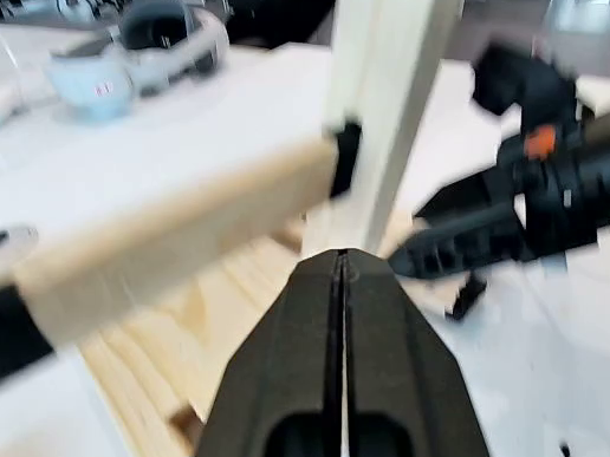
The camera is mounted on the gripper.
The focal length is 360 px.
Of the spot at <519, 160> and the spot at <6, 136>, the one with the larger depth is the spot at <6, 136>.
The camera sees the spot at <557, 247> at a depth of 0.158 m.
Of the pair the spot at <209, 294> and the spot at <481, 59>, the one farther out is the spot at <209, 294>.
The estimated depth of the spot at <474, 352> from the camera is 0.211 m.
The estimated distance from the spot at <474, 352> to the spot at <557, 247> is 0.088 m.
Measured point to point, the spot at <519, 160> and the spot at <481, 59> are 0.050 m apart.
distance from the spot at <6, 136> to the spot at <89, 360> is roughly 0.480 m
